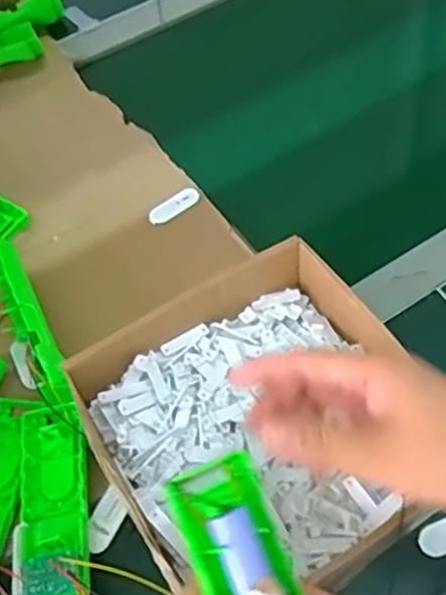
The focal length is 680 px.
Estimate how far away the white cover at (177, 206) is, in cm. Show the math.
Endpoints: (149, 222), (198, 190)
Physical size ≈ 5.2 cm
Size in the image = √((198 - 149)² + (222 - 190)²) = 59 px
Distance = focal length × physical size / size in the image = 680 × 5.2 / 59 = 59.9 cm
